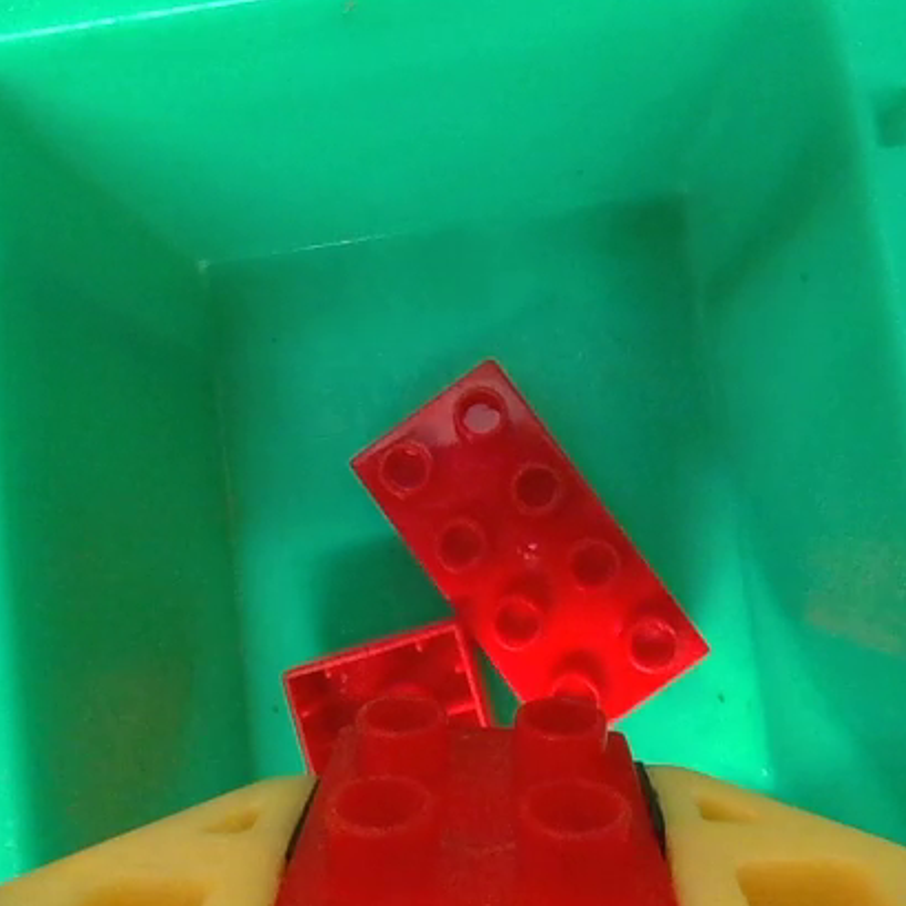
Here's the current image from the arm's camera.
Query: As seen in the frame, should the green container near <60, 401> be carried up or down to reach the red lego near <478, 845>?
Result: Down
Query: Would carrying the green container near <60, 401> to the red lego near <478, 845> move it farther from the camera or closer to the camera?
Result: Closer
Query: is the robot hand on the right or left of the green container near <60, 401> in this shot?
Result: Right
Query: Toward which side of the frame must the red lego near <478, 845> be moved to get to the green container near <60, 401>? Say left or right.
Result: Left
